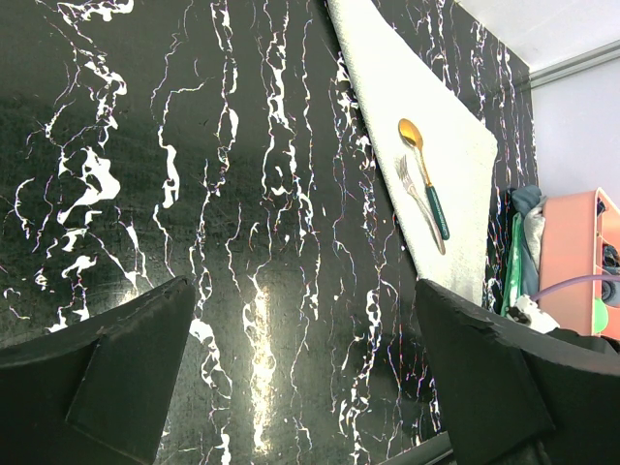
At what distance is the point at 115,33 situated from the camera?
291 millimetres

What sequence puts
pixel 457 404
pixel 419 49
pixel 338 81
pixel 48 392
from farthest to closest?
pixel 419 49
pixel 338 81
pixel 457 404
pixel 48 392

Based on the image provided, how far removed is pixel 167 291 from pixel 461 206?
22.16 inches

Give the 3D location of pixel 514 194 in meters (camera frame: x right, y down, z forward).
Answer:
(0.392, -0.081, 0.722)

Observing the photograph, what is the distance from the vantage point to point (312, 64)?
16.65 inches

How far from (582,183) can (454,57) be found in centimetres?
43.5

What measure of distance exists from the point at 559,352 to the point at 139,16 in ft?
1.178

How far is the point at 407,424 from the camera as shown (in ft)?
1.565

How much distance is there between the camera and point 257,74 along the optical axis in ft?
1.226

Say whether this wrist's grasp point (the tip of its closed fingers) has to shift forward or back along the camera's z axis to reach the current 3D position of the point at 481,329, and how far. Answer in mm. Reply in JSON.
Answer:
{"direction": "back", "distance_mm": 55}

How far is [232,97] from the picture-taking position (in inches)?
13.92

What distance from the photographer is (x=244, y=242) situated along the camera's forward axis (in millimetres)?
349

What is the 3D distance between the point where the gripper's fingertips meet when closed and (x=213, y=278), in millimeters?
196

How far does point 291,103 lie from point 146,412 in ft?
1.149

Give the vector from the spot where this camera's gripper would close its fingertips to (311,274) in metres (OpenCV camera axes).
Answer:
(0.002, 0.021, 0.248)

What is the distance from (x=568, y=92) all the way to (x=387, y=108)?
0.619m

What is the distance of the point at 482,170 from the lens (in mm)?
662

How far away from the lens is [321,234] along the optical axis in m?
0.410

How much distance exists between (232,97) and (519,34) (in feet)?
2.299

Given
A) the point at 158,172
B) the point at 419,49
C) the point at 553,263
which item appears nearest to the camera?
the point at 158,172

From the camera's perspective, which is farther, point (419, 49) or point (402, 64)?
point (419, 49)

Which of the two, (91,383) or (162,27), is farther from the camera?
(162,27)

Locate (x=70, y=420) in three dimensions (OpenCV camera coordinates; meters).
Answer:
(-0.046, 0.035, 0.071)

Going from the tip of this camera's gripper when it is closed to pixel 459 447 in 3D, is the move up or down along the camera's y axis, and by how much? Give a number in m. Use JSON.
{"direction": "down", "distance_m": 0.041}

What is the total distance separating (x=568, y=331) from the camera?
401 millimetres

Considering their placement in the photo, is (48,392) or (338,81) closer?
(48,392)

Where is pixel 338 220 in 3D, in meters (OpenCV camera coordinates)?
(0.031, -0.018, 0.429)
